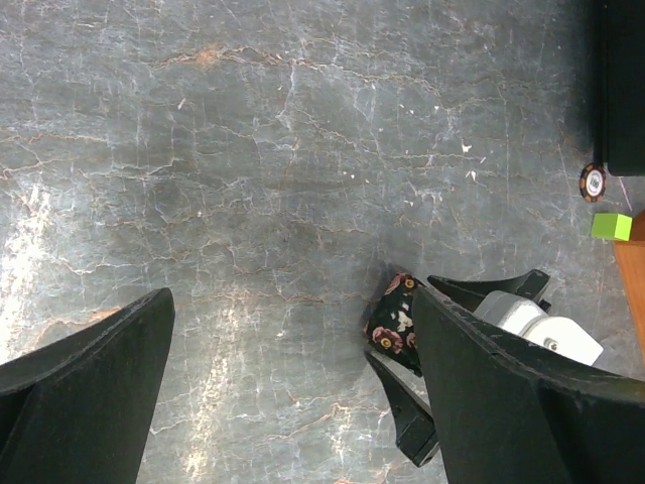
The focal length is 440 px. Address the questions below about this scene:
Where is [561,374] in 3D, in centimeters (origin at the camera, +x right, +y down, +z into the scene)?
(4.2, 2.3, 7.9)

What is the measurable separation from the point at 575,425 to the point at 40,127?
28.5 cm

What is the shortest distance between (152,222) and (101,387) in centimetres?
20.1

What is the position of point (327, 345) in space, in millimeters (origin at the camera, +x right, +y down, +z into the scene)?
(3, 81, 342)

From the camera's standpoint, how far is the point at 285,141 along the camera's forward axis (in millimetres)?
314

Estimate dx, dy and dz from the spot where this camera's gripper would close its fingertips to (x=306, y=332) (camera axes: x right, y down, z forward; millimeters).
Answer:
(-2, 50, 184)

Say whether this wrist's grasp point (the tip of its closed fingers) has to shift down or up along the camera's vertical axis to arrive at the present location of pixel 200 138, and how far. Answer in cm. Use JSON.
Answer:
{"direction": "up", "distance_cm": 8.8}

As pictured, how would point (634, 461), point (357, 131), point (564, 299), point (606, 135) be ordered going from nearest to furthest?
point (634, 461) < point (357, 131) < point (606, 135) < point (564, 299)

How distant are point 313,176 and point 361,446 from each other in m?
0.225

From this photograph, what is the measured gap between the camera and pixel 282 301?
32.2cm

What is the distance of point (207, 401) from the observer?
0.301m

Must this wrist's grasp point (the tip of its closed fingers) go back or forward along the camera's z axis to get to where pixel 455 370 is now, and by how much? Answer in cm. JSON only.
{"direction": "back", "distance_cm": 3.8}

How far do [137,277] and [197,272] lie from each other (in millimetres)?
38

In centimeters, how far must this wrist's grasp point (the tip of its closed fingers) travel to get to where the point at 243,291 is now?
16.6

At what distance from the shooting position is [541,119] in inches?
16.95

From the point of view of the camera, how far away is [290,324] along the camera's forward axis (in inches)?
12.84

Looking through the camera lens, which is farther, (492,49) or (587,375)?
(492,49)

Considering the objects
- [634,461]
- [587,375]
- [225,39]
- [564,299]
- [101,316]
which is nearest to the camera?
[634,461]

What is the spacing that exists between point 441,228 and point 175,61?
0.249m

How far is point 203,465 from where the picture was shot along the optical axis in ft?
0.995

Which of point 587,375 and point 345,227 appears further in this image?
point 345,227

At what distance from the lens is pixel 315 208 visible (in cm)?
32.8

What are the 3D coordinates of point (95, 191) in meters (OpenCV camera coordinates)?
(-0.140, -0.031, 0.259)

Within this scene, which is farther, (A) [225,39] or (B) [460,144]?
(B) [460,144]

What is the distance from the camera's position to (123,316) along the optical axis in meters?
0.112

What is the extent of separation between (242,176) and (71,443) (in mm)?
238

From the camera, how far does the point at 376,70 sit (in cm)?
34.3
